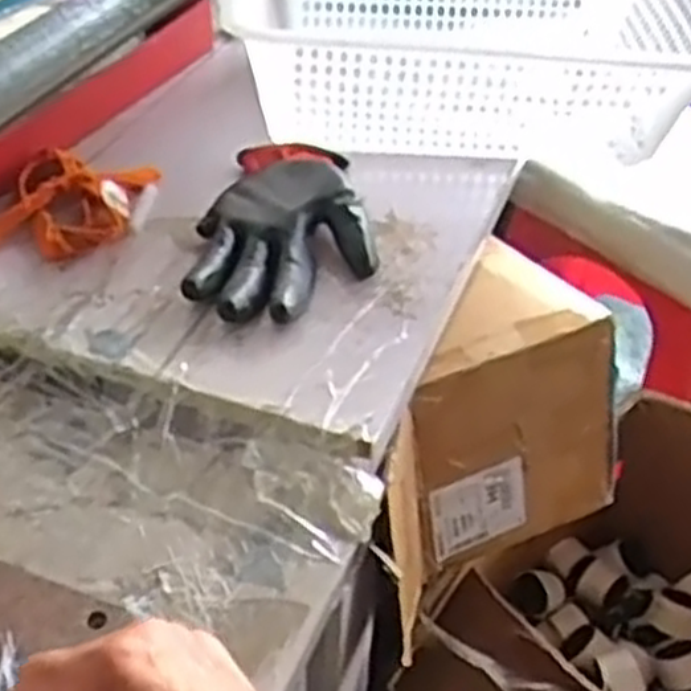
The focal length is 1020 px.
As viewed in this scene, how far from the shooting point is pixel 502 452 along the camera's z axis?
35.32 inches

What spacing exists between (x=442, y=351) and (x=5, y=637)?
455 millimetres

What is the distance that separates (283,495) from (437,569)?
1.300 ft

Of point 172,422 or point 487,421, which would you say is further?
point 487,421

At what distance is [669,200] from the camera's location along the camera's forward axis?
4.762 ft

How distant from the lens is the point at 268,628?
50.3 centimetres

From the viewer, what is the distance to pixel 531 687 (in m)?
0.899

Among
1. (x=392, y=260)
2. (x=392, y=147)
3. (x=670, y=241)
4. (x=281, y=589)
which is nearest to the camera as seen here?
(x=281, y=589)

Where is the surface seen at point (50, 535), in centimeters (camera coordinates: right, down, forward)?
(-15.7, 10.1, 54.5)

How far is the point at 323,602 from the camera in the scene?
51.3 cm

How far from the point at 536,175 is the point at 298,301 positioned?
2.322 ft

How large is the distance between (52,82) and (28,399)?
10.93 inches

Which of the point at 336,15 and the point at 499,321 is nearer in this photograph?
the point at 499,321

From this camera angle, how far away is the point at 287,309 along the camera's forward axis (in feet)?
2.111

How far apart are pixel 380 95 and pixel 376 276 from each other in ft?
0.534

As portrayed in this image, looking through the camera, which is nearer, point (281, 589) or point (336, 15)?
point (281, 589)

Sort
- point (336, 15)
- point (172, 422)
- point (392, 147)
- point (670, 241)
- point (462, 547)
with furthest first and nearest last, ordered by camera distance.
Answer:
1. point (670, 241)
2. point (336, 15)
3. point (462, 547)
4. point (392, 147)
5. point (172, 422)

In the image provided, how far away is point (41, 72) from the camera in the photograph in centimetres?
76.0

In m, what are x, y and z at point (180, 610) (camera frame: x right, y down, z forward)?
(-0.082, 0.132, 0.510)

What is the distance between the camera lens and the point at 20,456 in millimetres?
587

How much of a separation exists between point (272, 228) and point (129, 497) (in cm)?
21.9

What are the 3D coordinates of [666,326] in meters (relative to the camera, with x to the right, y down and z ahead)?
(0.407, -0.024, 1.292)

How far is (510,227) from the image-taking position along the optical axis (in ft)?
4.454
